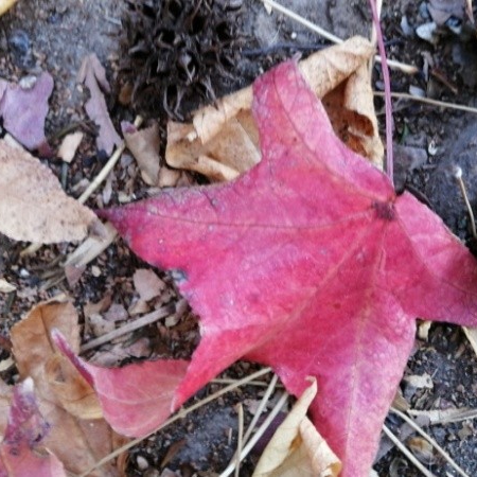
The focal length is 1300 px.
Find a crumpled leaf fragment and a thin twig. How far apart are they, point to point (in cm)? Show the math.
Crumpled leaf fragment: at (237, 128), depth ≈ 34.7 cm
Thin twig: at (473, 111), depth ≈ 35.9 cm
Difference in the image plane ≈ 6.5 cm
Depth difference = 35.9 - 34.7 = 1.2 cm
Total distance = sqrt(difference in the image plane^2 + depth difference^2) = sqrt(6.5^2 + 1.2^2) = 6.6 cm
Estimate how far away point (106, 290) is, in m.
0.352
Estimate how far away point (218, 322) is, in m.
0.324
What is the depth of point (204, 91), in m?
0.341
